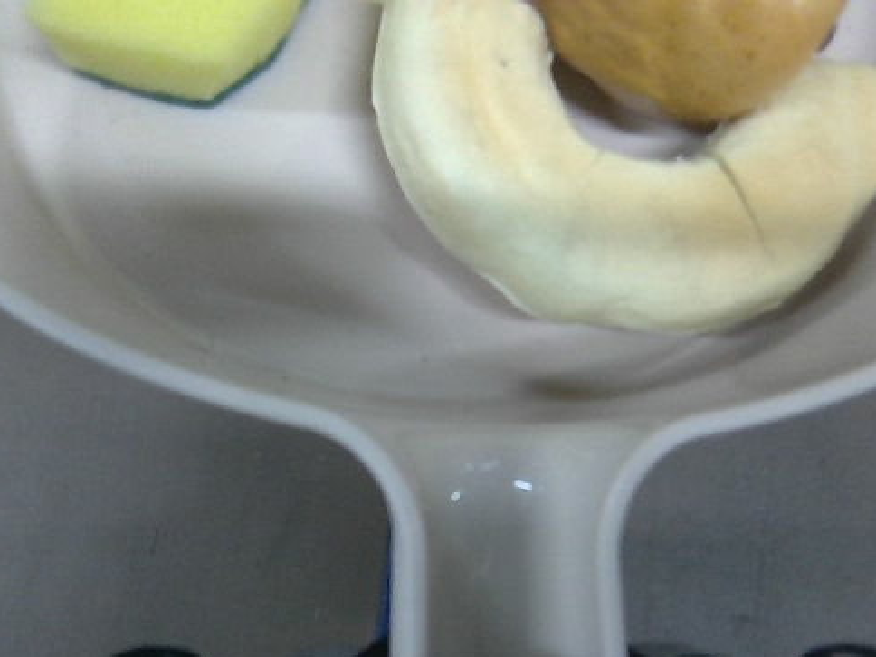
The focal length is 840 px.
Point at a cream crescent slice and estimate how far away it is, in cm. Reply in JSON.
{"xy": [594, 236], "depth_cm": 15.7}
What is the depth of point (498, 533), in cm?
11.9
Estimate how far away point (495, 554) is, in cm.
11.8
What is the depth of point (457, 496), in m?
0.12
